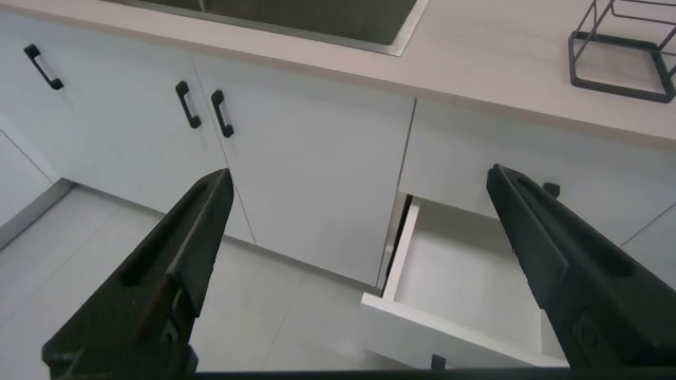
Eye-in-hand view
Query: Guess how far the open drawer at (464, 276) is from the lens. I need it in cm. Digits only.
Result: 75.0
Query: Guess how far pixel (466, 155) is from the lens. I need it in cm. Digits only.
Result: 55.3
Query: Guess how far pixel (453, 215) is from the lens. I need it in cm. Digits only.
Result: 84.2
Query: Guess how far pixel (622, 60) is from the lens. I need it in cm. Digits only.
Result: 51.0
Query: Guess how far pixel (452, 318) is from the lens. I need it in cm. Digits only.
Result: 69.0
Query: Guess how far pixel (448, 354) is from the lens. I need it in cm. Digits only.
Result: 55.8
